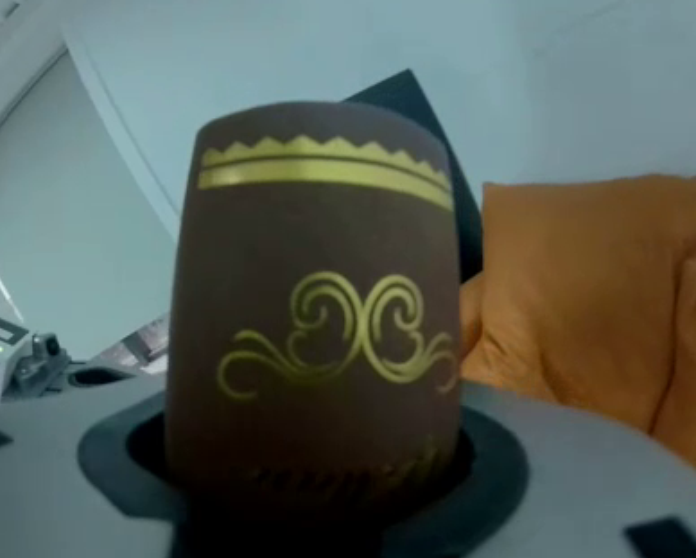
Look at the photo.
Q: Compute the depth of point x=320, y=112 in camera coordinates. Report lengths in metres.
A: Approx. 0.054 metres
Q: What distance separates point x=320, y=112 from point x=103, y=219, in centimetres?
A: Approx. 166.4 centimetres
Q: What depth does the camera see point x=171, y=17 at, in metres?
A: Approx. 0.723 metres
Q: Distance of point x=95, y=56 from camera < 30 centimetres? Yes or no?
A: No
